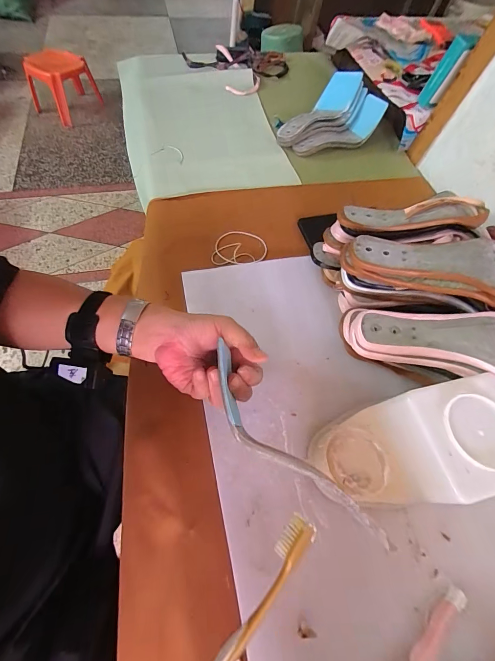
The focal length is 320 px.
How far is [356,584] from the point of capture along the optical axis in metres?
0.37

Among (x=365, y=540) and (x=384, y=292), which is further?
(x=384, y=292)

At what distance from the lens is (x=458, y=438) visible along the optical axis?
13.28 inches

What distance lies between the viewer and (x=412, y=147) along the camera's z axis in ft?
2.30

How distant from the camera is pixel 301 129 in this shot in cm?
64.7

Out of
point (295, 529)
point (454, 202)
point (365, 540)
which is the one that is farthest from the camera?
point (454, 202)

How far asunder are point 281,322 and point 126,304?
0.23 metres

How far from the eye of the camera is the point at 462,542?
41.1 centimetres

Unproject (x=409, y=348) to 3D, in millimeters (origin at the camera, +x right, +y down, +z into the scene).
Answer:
(192, 16, 409)

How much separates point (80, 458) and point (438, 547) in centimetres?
45.7

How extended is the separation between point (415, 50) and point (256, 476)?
104.6 centimetres

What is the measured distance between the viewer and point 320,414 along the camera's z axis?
44.1 cm

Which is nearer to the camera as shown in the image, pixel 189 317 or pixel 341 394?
pixel 189 317

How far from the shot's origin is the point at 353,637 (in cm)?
35.4

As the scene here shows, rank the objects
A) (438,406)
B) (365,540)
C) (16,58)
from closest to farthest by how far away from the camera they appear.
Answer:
(438,406) → (365,540) → (16,58)

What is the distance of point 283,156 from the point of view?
0.62 meters

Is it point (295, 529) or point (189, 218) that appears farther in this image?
point (189, 218)

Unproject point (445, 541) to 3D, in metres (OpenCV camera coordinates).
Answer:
(0.213, 0.223, 0.408)

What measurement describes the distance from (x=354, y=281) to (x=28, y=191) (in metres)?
1.58

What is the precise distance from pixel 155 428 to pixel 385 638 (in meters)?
0.30

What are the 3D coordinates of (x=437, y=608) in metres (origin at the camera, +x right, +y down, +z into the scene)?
(0.183, 0.267, 0.377)

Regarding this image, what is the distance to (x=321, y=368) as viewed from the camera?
0.47 metres

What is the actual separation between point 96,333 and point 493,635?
503 millimetres
